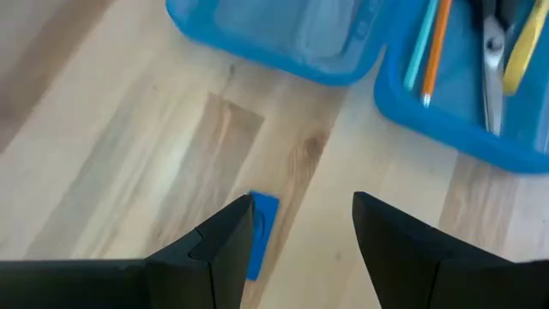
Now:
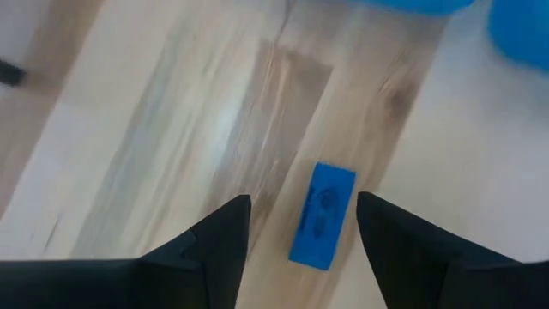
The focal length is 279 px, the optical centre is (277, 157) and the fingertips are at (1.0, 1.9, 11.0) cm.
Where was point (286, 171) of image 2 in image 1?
[225, 198]
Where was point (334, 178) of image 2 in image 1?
[262, 204]
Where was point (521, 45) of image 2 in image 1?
[394, 112]
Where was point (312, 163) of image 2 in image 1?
[246, 191]
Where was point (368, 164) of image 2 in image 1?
[289, 193]
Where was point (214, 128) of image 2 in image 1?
[166, 161]
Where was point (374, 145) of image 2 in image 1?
[294, 178]
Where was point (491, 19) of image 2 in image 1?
[375, 92]
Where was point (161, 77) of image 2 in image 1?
[121, 119]
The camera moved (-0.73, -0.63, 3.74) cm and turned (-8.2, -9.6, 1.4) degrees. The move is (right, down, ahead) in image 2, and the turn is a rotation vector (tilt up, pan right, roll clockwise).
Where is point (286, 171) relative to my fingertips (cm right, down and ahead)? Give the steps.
Match in image 1: (225, 198)
Lens distortion: small
With the camera's turn undone = (225, 198) rotated by (8.2, 9.6, -1.4) degrees = (273, 158)
Disparity in x = 273 - 286 = -13 px
Pixels from centre = 273 - 277 = -4 px
Depth = (focal length × move right - pixels from centre × move ahead) / disparity = (279 × (-0.73) - (-4) × 3.74) / (-13) = (-203.67 - (-14.96)) / (-13) = -188.71 / (-13) = 14.5 cm
Right of the camera = (x - centre x) × depth / focal length = (286 - 277) × 14.5 / 279 = 0.5 cm
Down from the camera = (y - centre y) × depth / focal length = (171 - 157) × 14.5 / 279 = 0.7 cm
Offset = (right, down, depth) - fingertips = (0.5, 0.7, 14.5) - (1.0, 1.9, 11.0) = (-0.5, -1.2, 3.5) cm
Between the fingers? no
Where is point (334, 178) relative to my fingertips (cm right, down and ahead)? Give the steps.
Match in image 1: (262, 204)
Lens distortion: small
With the camera's turn undone = (262, 204) rotated by (8.2, 9.6, -1.4) degrees = (310, 163)
Disparity in x = 310 - 334 = -24 px
Pixels from centre = 310 - 277 = 33 px
Depth = (focal length × move right - pixels from centre × move ahead) / disparity = (279 × (-0.73) - 33 × 3.74) / (-24) = (-203.67 - 123.42) / (-24) = -327.09 / (-24) = 13.6 cm
Right of the camera = (x - centre x) × depth / focal length = (334 - 277) × 13.6 / 279 = 2.8 cm
Down from the camera = (y - centre y) × depth / focal length = (178 - 157) × 13.6 / 279 = 1.0 cm
Offset = (right, down, depth) - fingertips = (2.8, 1.0, 13.6) - (1.0, 1.9, 11.0) = (1.8, -0.9, 2.6) cm
Between the fingers? no
